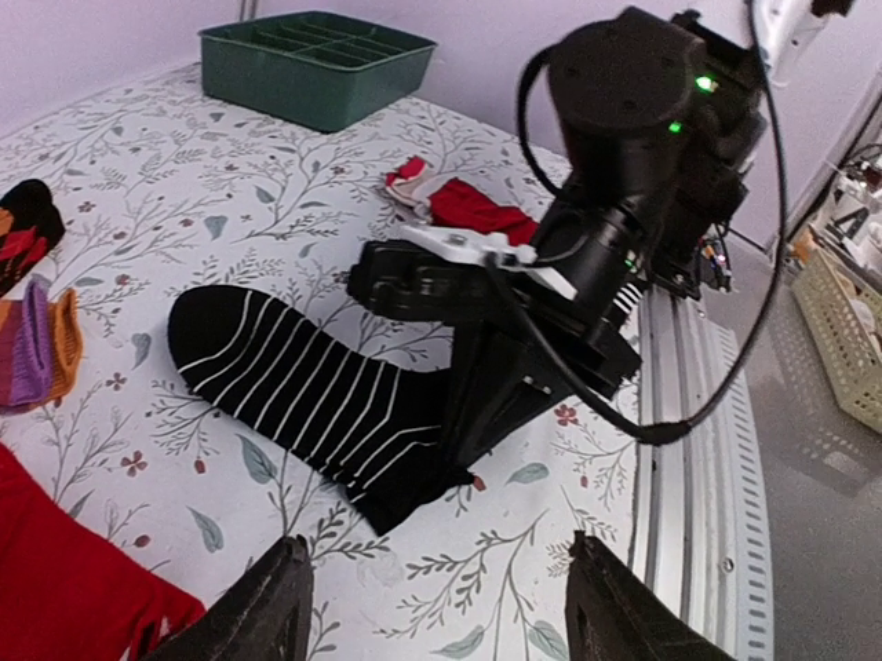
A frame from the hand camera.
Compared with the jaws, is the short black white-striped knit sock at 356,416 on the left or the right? left
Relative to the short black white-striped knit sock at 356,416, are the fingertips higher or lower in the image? lower
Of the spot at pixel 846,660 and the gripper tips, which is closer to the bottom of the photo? the spot at pixel 846,660
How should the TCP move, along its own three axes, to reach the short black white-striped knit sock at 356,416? left by 0.045 m, down by 0.066 m, forward by 0.142 m
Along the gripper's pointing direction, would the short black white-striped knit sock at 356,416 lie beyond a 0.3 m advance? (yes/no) no
